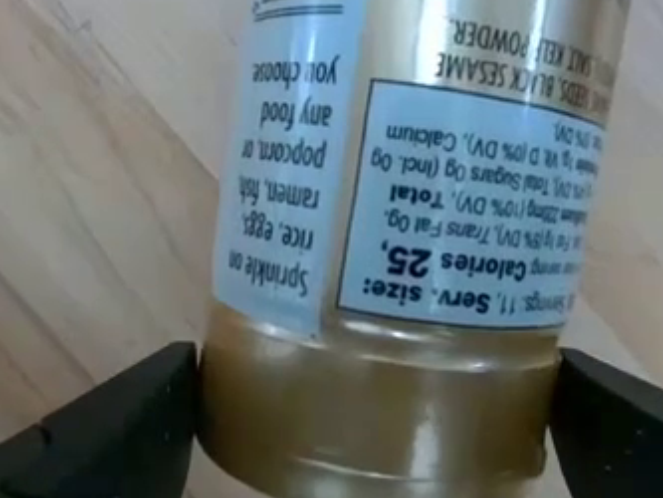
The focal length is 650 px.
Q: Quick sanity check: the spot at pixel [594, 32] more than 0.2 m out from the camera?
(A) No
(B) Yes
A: (A) No
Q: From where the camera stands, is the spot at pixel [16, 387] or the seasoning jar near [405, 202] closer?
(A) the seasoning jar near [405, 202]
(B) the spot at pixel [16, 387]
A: (A) the seasoning jar near [405, 202]
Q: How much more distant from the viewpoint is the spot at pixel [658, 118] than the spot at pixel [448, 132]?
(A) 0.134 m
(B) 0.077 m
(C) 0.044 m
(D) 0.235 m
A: (C) 0.044 m
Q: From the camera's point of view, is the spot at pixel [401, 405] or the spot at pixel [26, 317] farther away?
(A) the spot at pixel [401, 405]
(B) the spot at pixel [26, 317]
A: (B) the spot at pixel [26, 317]
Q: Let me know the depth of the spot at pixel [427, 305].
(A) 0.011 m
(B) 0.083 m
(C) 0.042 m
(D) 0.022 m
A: (B) 0.083 m
